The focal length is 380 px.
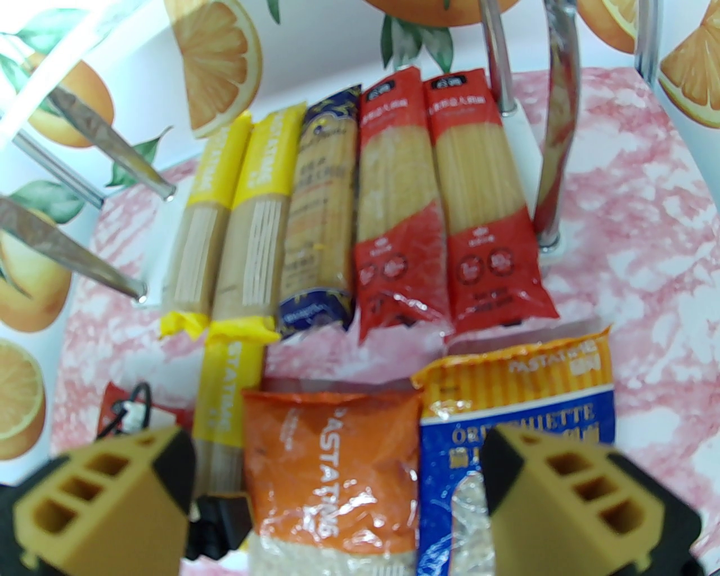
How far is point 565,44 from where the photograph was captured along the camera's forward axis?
0.113 m

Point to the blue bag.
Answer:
(518, 417)

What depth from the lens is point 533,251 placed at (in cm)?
24.4

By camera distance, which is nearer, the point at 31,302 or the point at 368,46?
the point at 368,46

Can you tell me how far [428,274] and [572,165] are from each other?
25.6 cm

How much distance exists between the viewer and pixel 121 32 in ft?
1.341

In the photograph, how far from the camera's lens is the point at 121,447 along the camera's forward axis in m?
0.071

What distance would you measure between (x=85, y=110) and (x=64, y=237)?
165 mm

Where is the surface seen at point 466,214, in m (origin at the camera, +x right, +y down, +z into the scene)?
(0.097, -0.044, 0.269)

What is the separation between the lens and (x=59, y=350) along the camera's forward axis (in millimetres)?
666

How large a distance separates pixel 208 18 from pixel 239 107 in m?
0.183

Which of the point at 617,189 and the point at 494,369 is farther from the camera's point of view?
the point at 617,189

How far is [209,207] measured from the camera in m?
0.389

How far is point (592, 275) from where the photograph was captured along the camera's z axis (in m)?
0.297

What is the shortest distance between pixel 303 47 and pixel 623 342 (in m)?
0.538

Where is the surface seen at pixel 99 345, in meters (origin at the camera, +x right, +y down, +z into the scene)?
(-0.414, 0.127, 0.546)

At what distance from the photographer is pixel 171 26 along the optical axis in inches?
16.34

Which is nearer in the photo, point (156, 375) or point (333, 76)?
point (156, 375)
